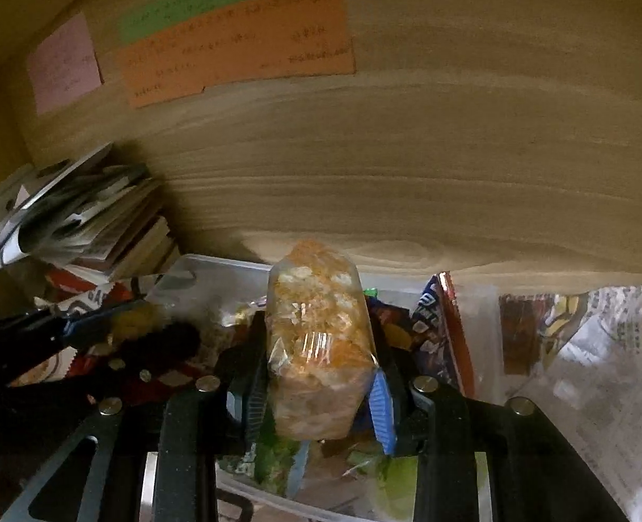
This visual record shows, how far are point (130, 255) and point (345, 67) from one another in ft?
0.766

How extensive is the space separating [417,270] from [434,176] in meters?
0.092

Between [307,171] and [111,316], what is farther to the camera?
[307,171]

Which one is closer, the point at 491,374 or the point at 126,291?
the point at 491,374

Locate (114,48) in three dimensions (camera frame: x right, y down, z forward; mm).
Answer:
(-185, -188, 200)

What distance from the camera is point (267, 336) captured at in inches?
4.12

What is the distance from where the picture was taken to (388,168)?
0.228 meters

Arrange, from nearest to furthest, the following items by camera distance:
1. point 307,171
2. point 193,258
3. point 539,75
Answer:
point 539,75, point 307,171, point 193,258

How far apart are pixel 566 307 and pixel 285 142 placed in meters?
0.287

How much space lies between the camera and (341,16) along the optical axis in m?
0.163

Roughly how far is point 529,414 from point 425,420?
0.028m

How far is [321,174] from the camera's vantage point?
0.807 ft

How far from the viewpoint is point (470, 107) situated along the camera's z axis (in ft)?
0.594

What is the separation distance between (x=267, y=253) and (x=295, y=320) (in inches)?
8.66

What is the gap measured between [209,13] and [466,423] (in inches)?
10.50

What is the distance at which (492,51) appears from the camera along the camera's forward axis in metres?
0.151

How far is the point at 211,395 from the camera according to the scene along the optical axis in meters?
0.076

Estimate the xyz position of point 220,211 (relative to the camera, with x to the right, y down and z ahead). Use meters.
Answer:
(-0.095, -0.046, 0.296)

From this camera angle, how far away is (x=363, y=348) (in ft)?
0.315

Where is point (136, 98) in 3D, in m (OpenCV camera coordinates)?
(-0.167, -0.145, 0.233)

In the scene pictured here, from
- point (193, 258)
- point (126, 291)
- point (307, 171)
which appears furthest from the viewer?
point (193, 258)

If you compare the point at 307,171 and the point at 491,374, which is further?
the point at 307,171

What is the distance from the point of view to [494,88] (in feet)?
0.547
